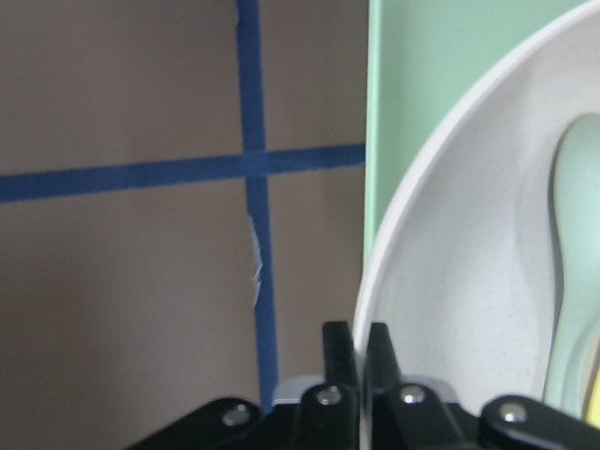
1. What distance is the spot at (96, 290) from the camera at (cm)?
I'd say 22.1 centimetres.
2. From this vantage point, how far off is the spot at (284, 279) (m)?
About 0.247 metres.
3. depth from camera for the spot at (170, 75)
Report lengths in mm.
I'd say 211 millimetres.
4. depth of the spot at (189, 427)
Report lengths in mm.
Close to 104 millimetres.
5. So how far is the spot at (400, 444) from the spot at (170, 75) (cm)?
approx 16.2 centimetres
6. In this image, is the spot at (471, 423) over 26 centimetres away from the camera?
No
